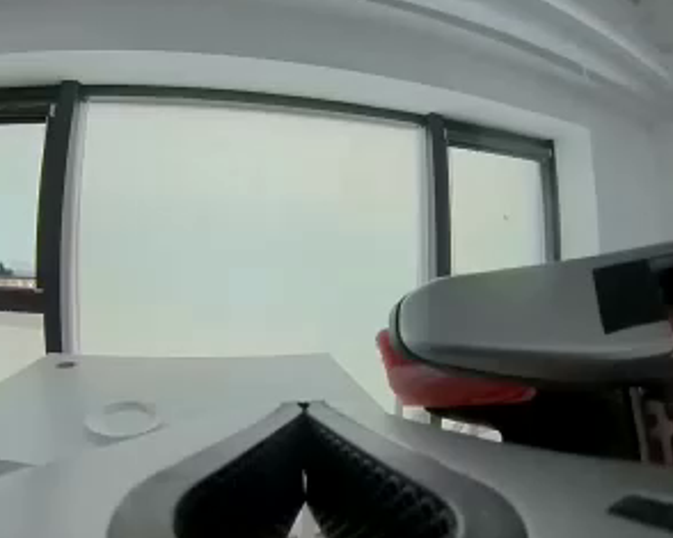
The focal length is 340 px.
Query: Tell me the distance from the viewpoint to the surface at x=561, y=88. Report lengths in millimetres. Tell me briefly.
Result: Estimated at 1576 mm.
Query: quick q: the surface at x=44, y=296 under 570 mm from the cam?
Result: Nope
Query: What is the distance between the camera and the surface at x=278, y=385 (millimetres)? Tell me briefly.
Result: Close to 818 mm.
Query: Does the gap between the lens and the surface at x=17, y=360 exceed 2000 mm?
Result: Nope
Query: Tell me if the surface at x=67, y=275 is beyond 500 mm from the camera.
Result: Yep
Query: Tell me how far into the scene the surface at x=129, y=161 sits, measured from the camera. Report lengths in millimetres. Tell me briefly.
Result: 1208 mm.
Query: Could you estimate how far the surface at x=491, y=42 is from the camera (millimetres)? Tell me briefly.
Result: About 1291 mm.
